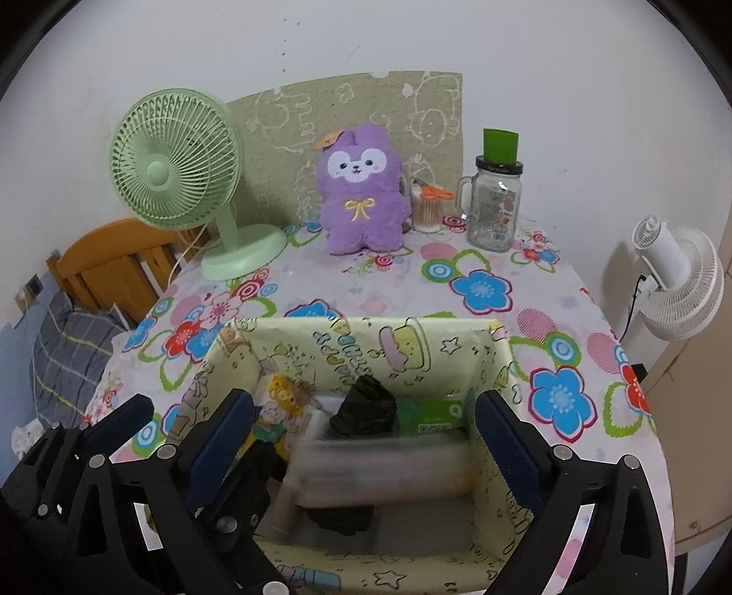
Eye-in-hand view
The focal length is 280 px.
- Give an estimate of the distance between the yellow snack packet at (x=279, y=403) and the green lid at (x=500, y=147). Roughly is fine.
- 39 cm
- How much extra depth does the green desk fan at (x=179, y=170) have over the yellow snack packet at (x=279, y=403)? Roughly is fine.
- 7 cm
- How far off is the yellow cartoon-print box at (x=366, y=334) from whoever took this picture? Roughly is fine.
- 18 cm
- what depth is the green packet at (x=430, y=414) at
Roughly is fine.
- 19 cm
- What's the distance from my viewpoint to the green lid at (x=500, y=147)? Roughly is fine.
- 30 cm
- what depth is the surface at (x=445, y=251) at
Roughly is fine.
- 41 cm
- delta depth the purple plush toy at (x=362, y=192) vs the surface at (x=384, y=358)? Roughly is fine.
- 19 cm
